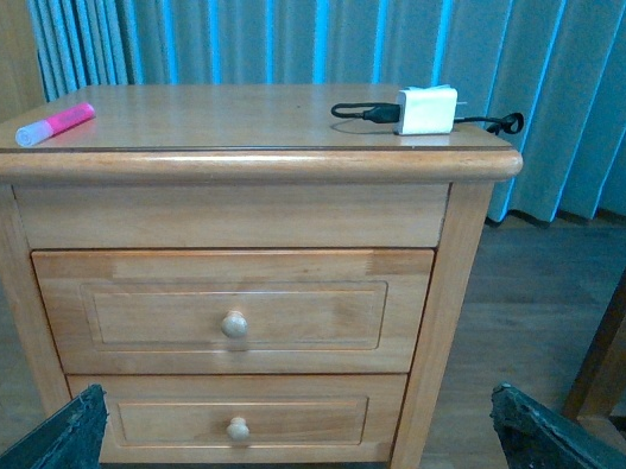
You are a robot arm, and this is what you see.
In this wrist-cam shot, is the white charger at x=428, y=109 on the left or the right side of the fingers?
right
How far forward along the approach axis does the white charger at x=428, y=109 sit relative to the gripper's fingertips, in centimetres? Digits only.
36.5
